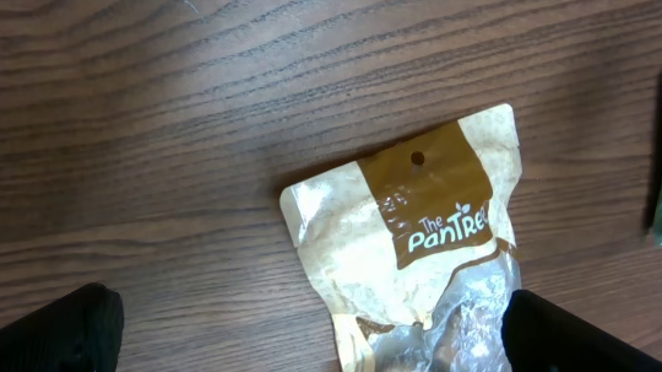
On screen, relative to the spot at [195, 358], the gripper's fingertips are higher.
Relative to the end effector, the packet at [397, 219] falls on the right.
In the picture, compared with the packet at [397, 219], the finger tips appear lower.
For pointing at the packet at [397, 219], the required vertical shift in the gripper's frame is down.
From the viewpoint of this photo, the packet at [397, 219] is 19 centimetres away.
